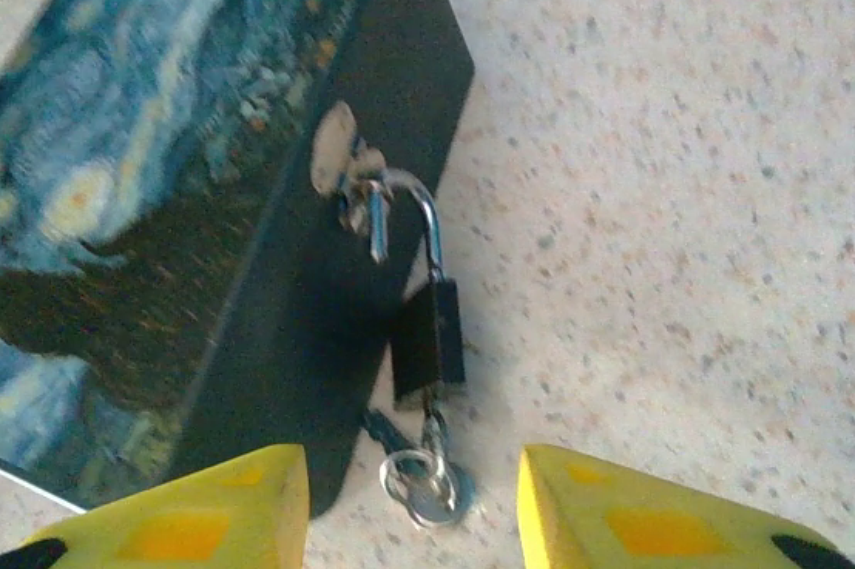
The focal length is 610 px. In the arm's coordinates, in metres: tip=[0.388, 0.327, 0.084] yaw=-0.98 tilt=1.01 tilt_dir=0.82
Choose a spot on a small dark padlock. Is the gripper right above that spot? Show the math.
Small dark padlock: at (431, 332)
Going straight down, the gripper lands at: (509, 518)
Offset right in the picture ≈ -0.011 m
Offset up in the picture ≈ 0.042 m
Picture right, in the arm's axes = (cos(yaw), sin(yaw)) = (cos(-0.98), sin(-0.98)) = (0.557, -0.830)
Picture up, in the arm's axes = (-sin(yaw), cos(yaw)) = (0.830, 0.557)
Move = offset right × picture right + offset up × picture up = -0.011 × (0.557, -0.830) + 0.042 × (0.830, 0.557) = (0.029, 0.033) m
New position = tip + move = (0.388, 0.327) + (0.029, 0.033) = (0.417, 0.360) m
Distance to move = √(0.029² + 0.033²) = 0.044 m
Lined up (within 0.02 m)? 0.044 ≥ 0.02, so no
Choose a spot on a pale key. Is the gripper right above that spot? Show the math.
Pale key: at (431, 469)
Going straight down, the gripper lands at: (509, 518)
Offset right in the picture ≈ -0.018 m
Offset up in the picture ≈ 0.012 m
Picture right, in the arm's axes = (cos(yaw), sin(yaw)) = (cos(-0.98), sin(-0.98)) = (0.557, -0.830)
Picture up, in the arm's axes = (-sin(yaw), cos(yaw)) = (0.830, 0.557)
Move = offset right × picture right + offset up × picture up = -0.018 × (0.557, -0.830) + 0.012 × (0.830, 0.557) = (0.000, 0.022) m
New position = tip + move = (0.388, 0.327) + (0.000, 0.022) = (0.388, 0.349) m
Distance to move = √(0.000² + 0.022²) = 0.022 m
Lined up (within 0.02 m)? 0.022 ≥ 0.02, so no
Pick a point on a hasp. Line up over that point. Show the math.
Hasp: at (343, 170)
Going straight down, the gripper lands at: (509, 518)
Offset right in the picture ≈ -0.021 m
Offset up in the picture ≈ 0.072 m
Picture right, in the arm's axes = (cos(yaw), sin(yaw)) = (cos(-0.98), sin(-0.98)) = (0.557, -0.830)
Picture up, in the arm's axes = (-sin(yaw), cos(yaw)) = (0.830, 0.557)
Move = offset right × picture right + offset up × picture up = -0.021 × (0.557, -0.830) + 0.072 × (0.830, 0.557) = (0.048, 0.058) m
New position = tip + move = (0.388, 0.327) + (0.048, 0.058) = (0.436, 0.385) m
Distance to move = √(0.048² + 0.058²) = 0.075 m
Lined up already (within 0.02 m)? 0.075 ≥ 0.02, so no
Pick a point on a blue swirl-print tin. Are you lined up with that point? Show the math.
Blue swirl-print tin: at (108, 182)
Going straight down, the gripper lands at: (509, 518)
Offset right in the picture ≈ -0.077 m
Offset up in the picture ≈ 0.072 m
Picture right, in the arm's axes = (cos(yaw), sin(yaw)) = (cos(-0.98), sin(-0.98)) = (0.557, -0.830)
Picture up, in the arm's axes = (-sin(yaw), cos(yaw)) = (0.830, 0.557)
Move = offset right × picture right + offset up × picture up = -0.077 × (0.557, -0.830) + 0.072 × (0.830, 0.557) = (0.017, 0.104) m
New position = tip + move = (0.388, 0.327) + (0.017, 0.104) = (0.405, 0.431) m
Distance to move = √(0.017² + 0.104²) = 0.105 m
Lined up (within 0.02 m)? 0.105 ≥ 0.02, so no
